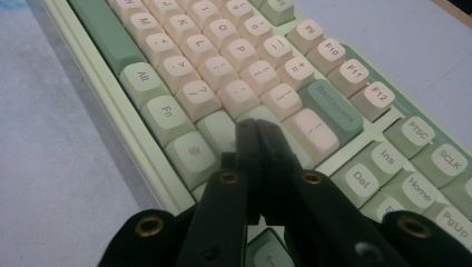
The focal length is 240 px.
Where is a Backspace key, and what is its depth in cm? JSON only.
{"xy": [332, 109], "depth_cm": 12.6}
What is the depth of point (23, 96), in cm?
13.0
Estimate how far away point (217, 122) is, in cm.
11.3
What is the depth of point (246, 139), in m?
0.087
